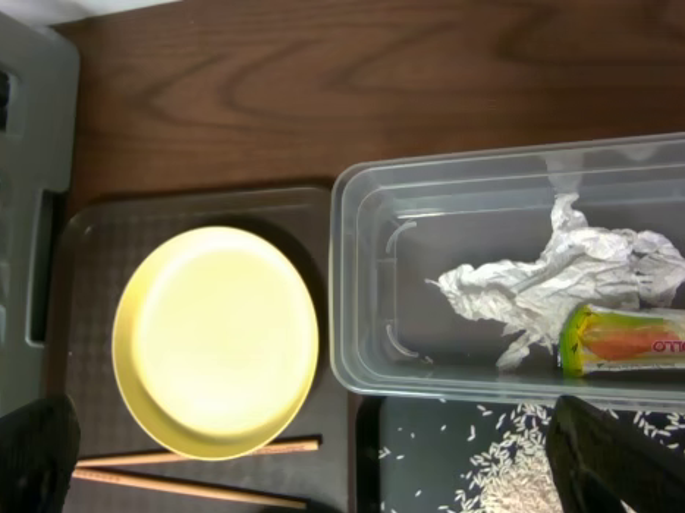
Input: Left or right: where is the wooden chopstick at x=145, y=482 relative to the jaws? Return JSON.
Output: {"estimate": "left"}
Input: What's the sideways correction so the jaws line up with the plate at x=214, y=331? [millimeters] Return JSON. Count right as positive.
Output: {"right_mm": -80}
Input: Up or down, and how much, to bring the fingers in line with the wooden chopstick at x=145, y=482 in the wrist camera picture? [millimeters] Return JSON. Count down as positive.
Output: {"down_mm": 269}
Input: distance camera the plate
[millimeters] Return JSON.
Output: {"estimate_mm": 404}
